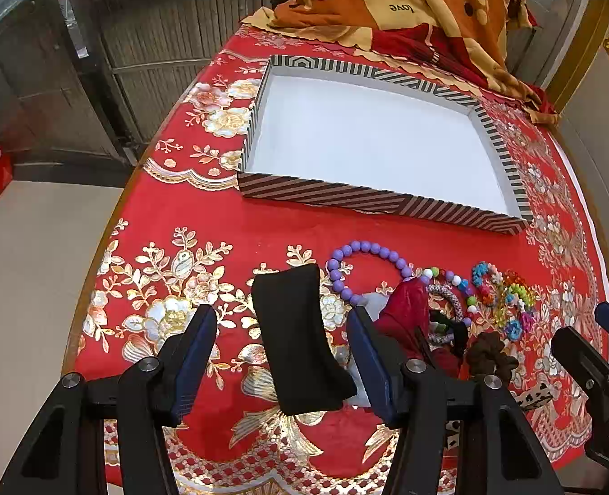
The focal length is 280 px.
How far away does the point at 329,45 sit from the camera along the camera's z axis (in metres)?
0.41

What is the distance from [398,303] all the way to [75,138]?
155.7 cm

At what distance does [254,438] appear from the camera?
0.555ft

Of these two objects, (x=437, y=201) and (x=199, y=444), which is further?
(x=437, y=201)

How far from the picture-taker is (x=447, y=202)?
0.23 metres

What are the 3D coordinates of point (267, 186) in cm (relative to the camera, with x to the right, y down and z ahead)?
(-3.1, -5.2, 23.4)

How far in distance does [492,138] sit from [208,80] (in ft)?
1.35

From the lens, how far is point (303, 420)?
17.9 centimetres

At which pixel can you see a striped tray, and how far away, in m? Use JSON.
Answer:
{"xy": [374, 201], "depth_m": 0.241}

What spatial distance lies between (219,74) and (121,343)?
363mm

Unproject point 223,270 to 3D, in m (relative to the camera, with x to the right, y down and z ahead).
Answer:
(-0.067, 0.019, 0.222)

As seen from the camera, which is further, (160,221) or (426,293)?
(160,221)

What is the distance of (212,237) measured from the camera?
0.766 ft

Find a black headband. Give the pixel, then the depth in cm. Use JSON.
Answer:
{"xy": [298, 343], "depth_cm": 17.4}

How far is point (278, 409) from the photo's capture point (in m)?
0.18

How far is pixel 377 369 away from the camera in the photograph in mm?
83

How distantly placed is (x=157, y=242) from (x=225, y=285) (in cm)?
7.6

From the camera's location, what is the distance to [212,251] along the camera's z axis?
22.8 cm

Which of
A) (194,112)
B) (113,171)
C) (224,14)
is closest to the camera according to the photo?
(194,112)

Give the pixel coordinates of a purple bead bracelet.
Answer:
[368,247]
